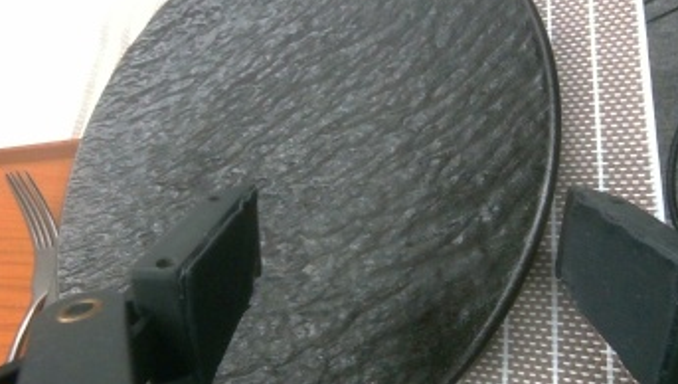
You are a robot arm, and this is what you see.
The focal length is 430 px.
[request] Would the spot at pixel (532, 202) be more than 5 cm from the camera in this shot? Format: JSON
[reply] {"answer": true}
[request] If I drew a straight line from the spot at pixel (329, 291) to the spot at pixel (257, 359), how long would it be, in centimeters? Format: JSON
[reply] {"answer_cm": 3.2}
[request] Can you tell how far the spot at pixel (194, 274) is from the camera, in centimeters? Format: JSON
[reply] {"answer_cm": 7.1}
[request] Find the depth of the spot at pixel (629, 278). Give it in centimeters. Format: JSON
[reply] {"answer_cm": 7.0}
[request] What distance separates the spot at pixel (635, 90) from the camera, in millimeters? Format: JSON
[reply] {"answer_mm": 120}
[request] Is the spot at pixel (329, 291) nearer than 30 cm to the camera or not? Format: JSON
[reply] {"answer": true}
